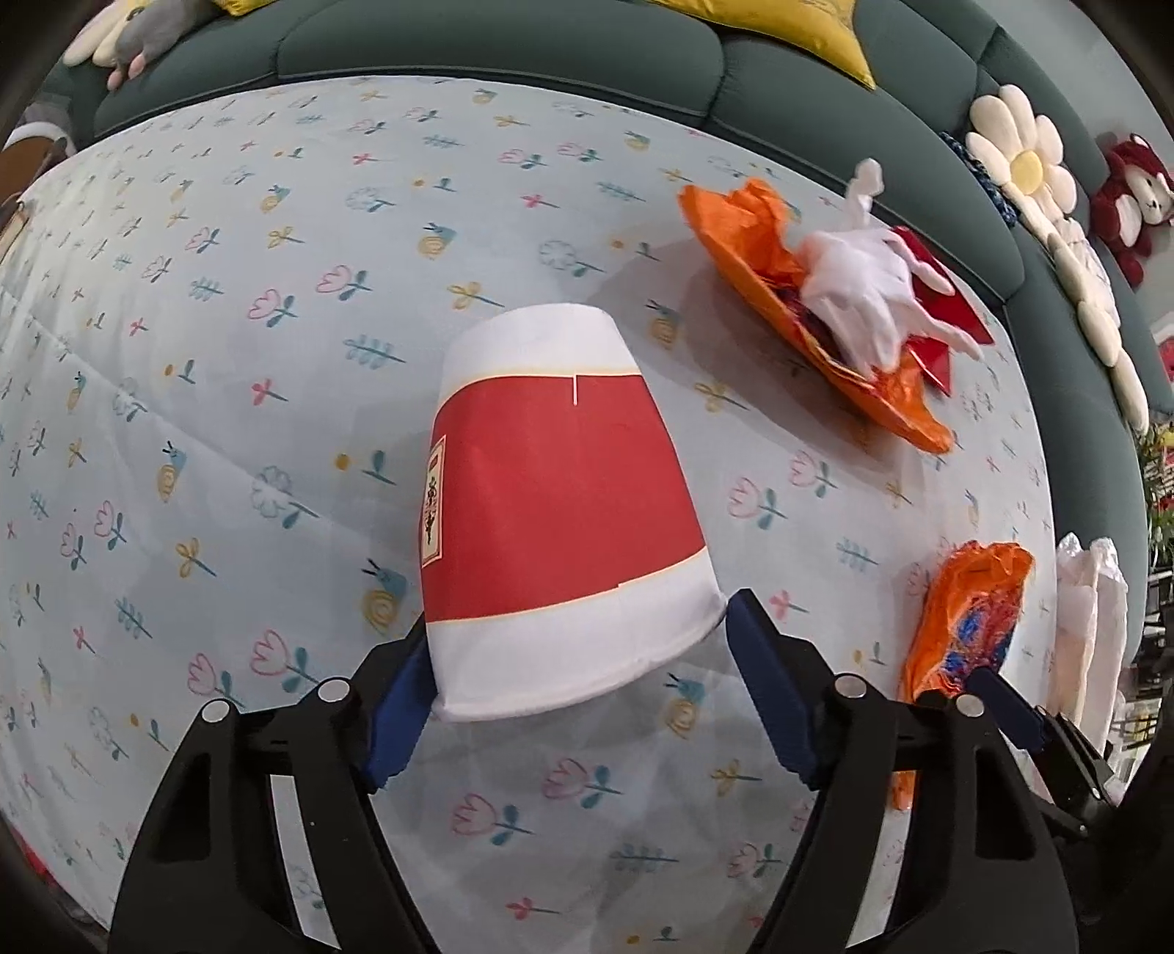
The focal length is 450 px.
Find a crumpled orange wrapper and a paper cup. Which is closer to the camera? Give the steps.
Crumpled orange wrapper: at (807, 308), depth ≈ 14.1 cm
Paper cup: at (558, 506), depth ≈ 8.9 cm
Comparison: 8.9 < 14.1
Closer: paper cup
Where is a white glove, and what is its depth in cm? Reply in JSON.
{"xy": [865, 293], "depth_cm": 12.9}
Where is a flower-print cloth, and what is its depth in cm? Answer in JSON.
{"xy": [219, 308], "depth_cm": 12.8}
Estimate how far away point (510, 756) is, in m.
0.113
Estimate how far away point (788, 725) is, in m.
0.072
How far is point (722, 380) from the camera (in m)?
0.163
